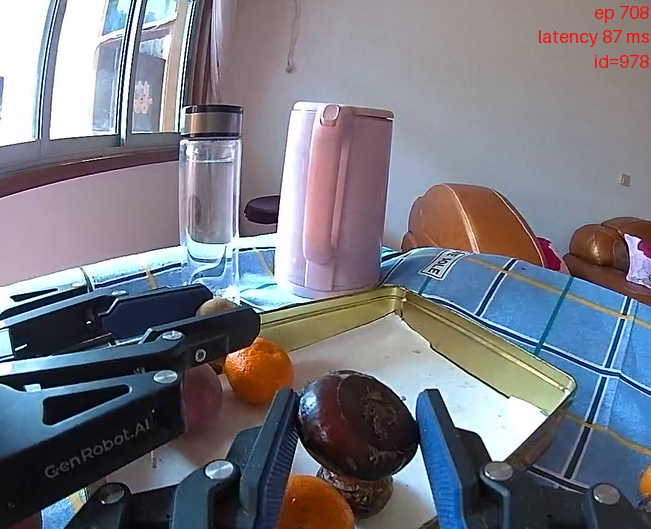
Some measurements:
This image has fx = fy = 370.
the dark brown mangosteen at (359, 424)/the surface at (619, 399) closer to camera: The dark brown mangosteen at (359, 424)
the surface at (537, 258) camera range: 1.1 m
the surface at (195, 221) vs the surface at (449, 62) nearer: The surface at (195, 221)
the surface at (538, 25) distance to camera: 1.9 m
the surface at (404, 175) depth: 2.4 m
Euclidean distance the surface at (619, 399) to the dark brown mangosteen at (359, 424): 0.3 m
